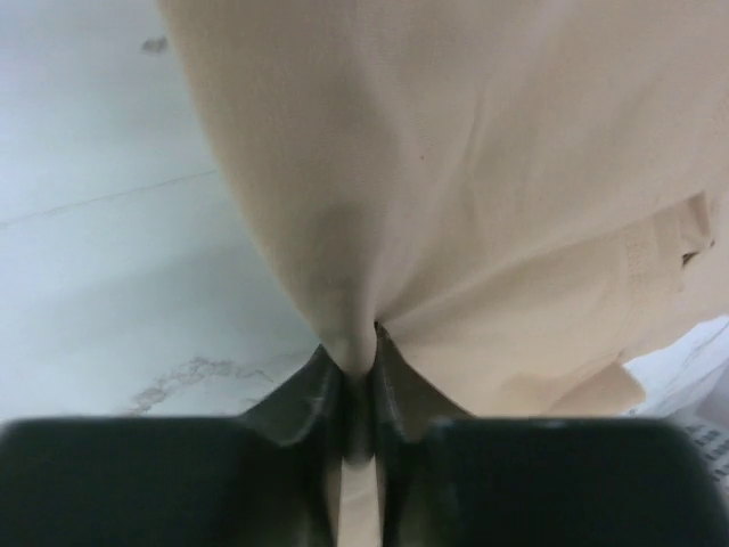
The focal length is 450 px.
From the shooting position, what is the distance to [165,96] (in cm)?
8.9

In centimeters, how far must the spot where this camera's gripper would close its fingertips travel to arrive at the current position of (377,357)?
2.9

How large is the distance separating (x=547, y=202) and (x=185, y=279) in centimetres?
12.0

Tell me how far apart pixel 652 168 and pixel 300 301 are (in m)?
0.147

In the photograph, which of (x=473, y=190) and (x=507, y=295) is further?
(x=507, y=295)

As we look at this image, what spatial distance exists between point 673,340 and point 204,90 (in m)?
0.306

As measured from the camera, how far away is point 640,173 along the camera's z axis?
0.558 feet

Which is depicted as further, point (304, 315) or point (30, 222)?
point (304, 315)

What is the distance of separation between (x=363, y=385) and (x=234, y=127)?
0.073 metres

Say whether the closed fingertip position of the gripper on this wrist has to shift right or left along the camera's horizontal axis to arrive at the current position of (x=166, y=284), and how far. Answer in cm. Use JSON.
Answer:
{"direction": "left", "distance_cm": 4.7}

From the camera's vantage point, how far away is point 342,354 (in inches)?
4.82

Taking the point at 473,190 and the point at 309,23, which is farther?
the point at 473,190

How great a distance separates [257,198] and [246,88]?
26mm

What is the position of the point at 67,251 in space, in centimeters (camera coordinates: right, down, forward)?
(-6.5, -0.5, 9.7)

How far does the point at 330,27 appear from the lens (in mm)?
96

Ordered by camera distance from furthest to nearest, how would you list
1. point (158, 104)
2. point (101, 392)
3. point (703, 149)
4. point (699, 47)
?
1. point (703, 149)
2. point (699, 47)
3. point (101, 392)
4. point (158, 104)

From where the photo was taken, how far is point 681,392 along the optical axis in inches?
16.99

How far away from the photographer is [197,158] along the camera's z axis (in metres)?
0.099

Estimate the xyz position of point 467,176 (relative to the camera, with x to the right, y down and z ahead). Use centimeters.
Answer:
(3.2, -3.0, 13.6)

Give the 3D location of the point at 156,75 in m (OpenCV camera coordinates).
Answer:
(-0.040, -0.039, 0.086)

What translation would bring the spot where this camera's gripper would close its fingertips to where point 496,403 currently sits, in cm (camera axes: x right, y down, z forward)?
(6.5, 4.0, 6.0)

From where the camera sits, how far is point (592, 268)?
0.600ft

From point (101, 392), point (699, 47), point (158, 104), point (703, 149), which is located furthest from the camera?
point (703, 149)

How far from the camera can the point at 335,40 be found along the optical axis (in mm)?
98

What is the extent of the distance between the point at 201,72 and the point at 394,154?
0.051 meters

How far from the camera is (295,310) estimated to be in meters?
0.137

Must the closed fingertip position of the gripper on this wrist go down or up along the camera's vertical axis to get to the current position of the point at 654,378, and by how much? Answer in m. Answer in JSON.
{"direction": "down", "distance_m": 0.065}
